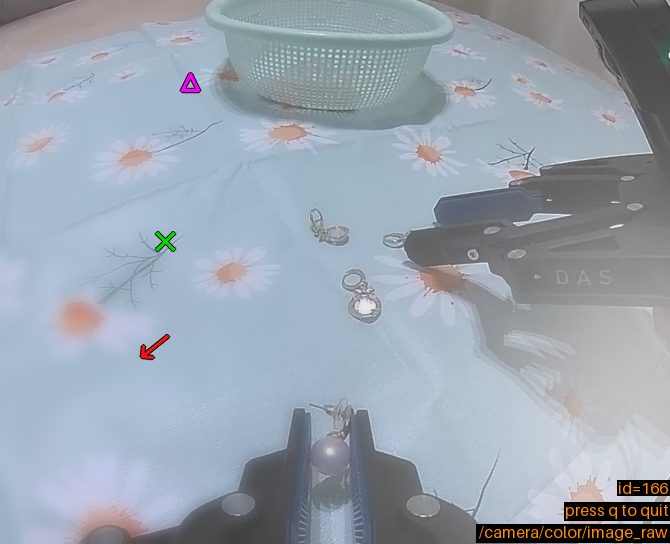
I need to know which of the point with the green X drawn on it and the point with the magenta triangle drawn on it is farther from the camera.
The point with the magenta triangle drawn on it.
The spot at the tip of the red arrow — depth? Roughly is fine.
About 16 centimeters.
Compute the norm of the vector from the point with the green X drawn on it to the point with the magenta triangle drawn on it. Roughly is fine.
About 22 centimeters.
